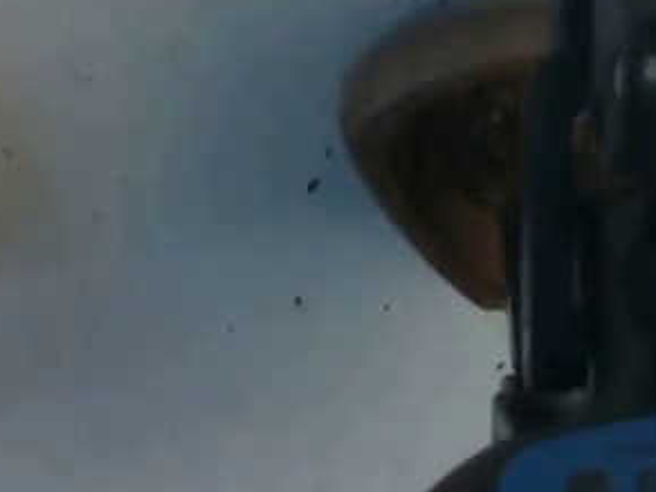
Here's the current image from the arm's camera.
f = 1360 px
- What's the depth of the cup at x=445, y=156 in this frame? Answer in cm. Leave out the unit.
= 30.3
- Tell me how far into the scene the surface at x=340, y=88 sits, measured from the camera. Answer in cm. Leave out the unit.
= 30.2
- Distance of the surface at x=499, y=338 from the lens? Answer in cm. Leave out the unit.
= 36.6
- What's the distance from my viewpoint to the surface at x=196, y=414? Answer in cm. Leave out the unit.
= 38.4
